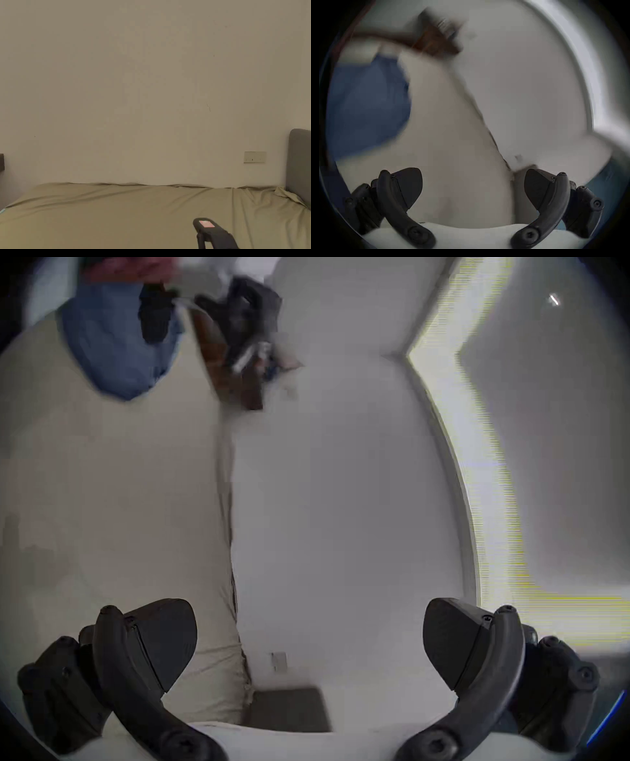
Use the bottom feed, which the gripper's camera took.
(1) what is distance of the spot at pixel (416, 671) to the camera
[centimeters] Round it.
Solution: Close to 111 cm.
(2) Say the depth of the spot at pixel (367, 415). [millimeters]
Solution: About 1704 mm.
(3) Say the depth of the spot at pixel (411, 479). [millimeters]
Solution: I'd say 1597 mm.
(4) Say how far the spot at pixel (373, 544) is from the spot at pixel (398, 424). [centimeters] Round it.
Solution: roughly 115 cm
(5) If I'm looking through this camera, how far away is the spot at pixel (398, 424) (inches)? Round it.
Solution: The depth is 68 in.
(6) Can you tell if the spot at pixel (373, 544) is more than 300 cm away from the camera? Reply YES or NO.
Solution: NO
